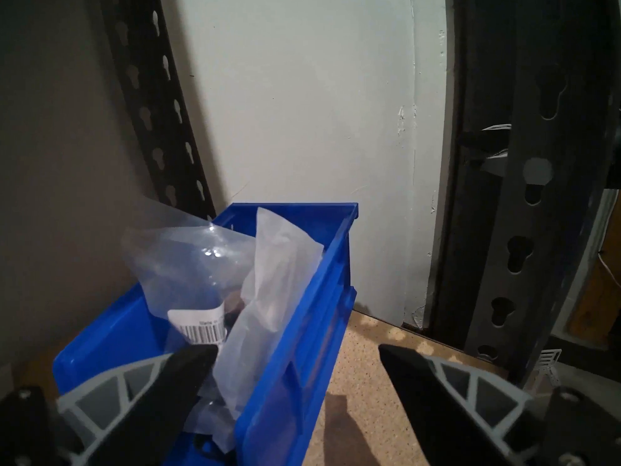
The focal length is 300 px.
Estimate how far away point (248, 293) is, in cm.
13.0
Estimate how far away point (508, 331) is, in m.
0.163
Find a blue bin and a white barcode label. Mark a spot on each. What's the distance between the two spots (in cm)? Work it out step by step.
Blue bin: pixel (265, 457), depth ≈ 10.7 cm
White barcode label: pixel (201, 325), depth ≈ 13.2 cm
Offset across the image ≈ 5.4 cm
Depth offset = 13.2 − 10.7 = 2.5 cm
Total distance = √(offset across the image² + depth offset²) = √(5.4² + 2.5²) = 6.0 cm
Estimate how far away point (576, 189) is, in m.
0.106
